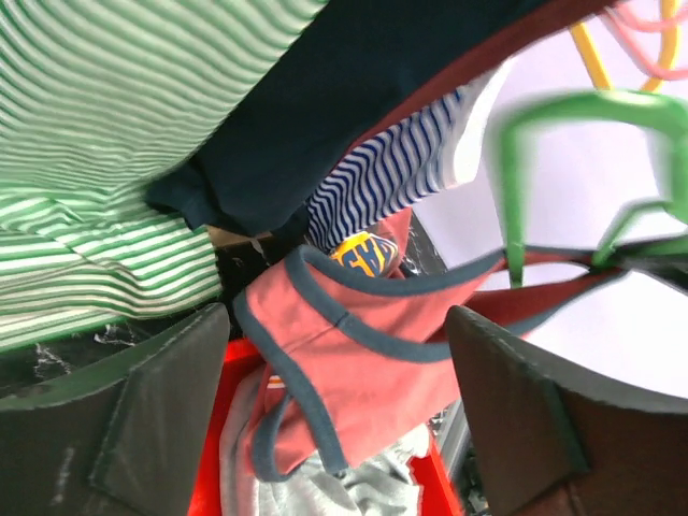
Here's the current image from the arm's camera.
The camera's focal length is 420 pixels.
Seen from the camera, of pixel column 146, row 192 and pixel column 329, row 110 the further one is pixel column 146, row 192.
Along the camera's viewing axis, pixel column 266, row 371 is 31 centimeters out.
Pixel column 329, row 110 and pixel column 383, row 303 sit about 15 centimeters from each other.
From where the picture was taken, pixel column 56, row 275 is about 28 centimeters away.
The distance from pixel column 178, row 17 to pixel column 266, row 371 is 23 centimeters.
